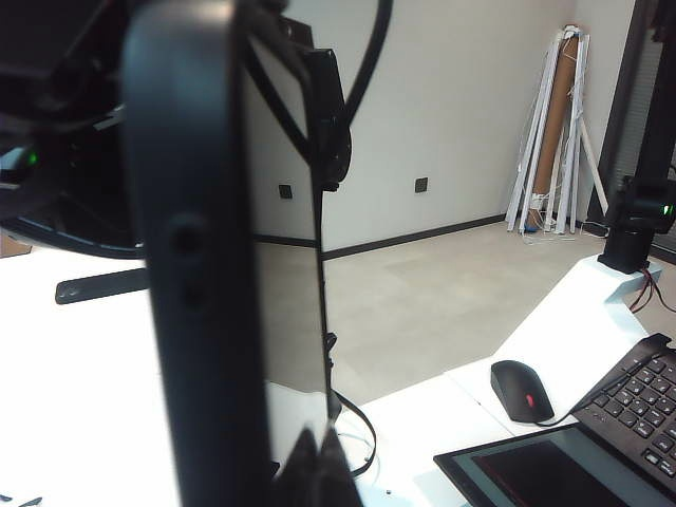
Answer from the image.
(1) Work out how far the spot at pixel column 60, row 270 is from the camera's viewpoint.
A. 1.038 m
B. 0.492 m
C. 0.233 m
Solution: A
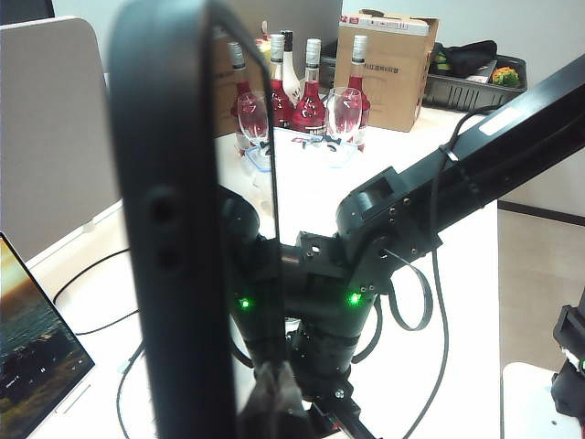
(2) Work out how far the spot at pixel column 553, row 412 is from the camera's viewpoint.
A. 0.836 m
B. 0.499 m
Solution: B
